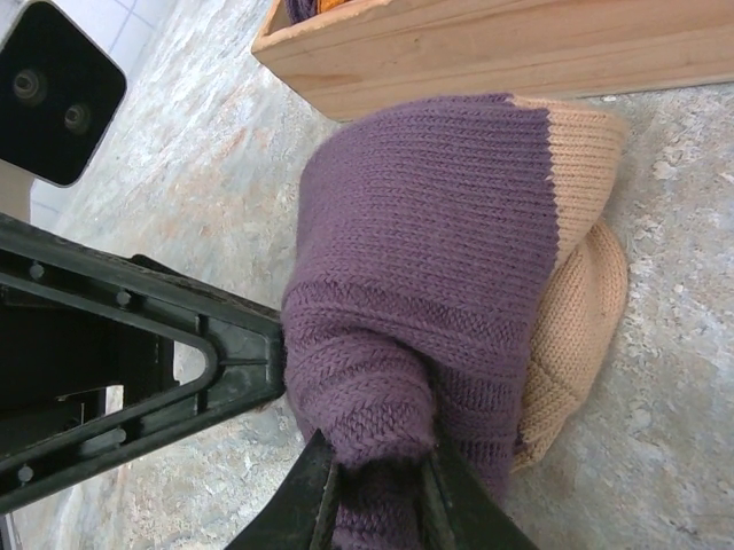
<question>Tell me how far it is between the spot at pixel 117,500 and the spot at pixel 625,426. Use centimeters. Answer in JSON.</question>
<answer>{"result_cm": 23.1}</answer>
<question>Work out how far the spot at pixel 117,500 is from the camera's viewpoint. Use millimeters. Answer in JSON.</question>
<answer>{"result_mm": 218}</answer>
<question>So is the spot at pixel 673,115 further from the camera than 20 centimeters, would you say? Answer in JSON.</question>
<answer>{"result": false}</answer>
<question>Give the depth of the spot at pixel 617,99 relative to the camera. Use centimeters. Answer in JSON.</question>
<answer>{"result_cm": 12.2}</answer>
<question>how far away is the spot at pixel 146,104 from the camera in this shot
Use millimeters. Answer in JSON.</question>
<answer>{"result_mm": 458}</answer>
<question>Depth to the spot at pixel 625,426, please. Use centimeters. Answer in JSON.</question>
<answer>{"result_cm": 9.4}</answer>
